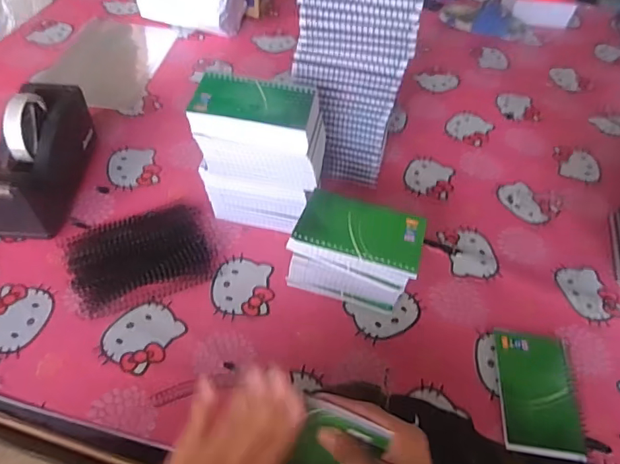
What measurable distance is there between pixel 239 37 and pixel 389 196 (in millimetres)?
484

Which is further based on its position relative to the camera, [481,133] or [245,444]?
[481,133]

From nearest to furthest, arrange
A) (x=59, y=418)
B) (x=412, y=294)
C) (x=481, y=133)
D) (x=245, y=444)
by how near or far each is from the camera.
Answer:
1. (x=245, y=444)
2. (x=59, y=418)
3. (x=412, y=294)
4. (x=481, y=133)

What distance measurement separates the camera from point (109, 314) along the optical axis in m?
0.55

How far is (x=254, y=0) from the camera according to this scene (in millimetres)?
965

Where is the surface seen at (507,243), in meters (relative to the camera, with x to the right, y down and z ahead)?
(0.276, 0.016, 0.668)

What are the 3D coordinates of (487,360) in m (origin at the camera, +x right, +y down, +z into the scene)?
(0.205, 0.149, 0.553)

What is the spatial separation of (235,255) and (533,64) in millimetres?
756

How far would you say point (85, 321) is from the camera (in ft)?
1.76

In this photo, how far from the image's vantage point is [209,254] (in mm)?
607

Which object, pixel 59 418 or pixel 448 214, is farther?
pixel 448 214

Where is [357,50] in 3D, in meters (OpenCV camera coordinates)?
(0.055, -0.214, 0.562)

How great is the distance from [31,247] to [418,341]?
48.7cm

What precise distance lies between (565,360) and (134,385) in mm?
484

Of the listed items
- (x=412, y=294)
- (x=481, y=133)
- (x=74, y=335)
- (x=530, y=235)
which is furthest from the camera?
(x=481, y=133)

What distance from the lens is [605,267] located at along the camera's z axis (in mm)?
655

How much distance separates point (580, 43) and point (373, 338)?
916 millimetres

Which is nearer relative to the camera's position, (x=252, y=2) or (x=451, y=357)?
(x=451, y=357)

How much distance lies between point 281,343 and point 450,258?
258mm

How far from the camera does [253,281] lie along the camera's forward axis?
59.3 centimetres

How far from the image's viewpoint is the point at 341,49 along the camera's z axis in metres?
0.56

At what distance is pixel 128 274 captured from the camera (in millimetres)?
569

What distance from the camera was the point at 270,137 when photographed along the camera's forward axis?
531mm
